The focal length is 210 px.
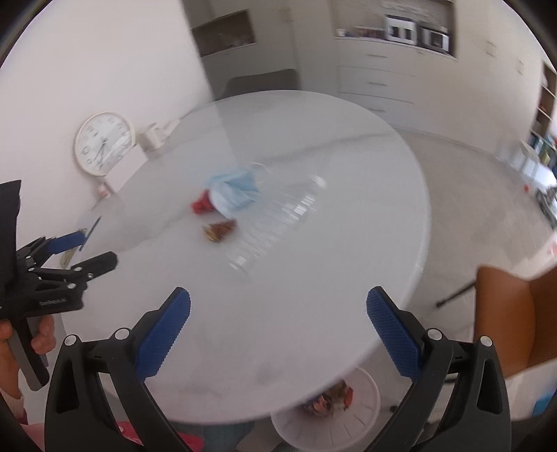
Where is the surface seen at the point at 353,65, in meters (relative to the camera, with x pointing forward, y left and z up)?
(1.497, -0.711, 1.539)

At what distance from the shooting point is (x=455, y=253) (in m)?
0.974

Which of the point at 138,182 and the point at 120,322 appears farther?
the point at 138,182

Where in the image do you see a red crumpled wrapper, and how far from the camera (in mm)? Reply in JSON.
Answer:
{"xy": [201, 205], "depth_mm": 433}

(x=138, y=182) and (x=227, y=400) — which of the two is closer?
(x=227, y=400)

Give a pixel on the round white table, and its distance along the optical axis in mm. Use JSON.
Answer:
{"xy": [348, 278], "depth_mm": 303}

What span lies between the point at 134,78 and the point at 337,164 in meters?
0.917

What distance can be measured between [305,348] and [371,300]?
0.199 m

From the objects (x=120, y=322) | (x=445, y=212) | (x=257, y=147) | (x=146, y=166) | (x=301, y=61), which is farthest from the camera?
(x=301, y=61)

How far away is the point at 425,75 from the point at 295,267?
2.176 meters

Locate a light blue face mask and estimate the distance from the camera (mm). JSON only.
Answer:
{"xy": [233, 193], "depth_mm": 407}

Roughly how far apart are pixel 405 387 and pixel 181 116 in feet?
5.707

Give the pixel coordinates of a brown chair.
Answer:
(505, 313)

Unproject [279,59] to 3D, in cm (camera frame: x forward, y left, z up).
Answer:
(169.1, -2.0, 172.6)

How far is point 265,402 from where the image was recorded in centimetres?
21.4

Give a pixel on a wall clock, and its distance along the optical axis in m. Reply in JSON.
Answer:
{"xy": [104, 143], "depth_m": 0.565}

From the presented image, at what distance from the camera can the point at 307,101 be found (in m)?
0.733

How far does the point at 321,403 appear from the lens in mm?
489

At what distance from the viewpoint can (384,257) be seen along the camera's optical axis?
31.0cm

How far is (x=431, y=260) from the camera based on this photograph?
99.5 centimetres

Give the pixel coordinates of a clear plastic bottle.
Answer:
(275, 223)

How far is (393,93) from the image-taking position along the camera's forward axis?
1.551 metres

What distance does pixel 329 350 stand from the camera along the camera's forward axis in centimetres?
24.6
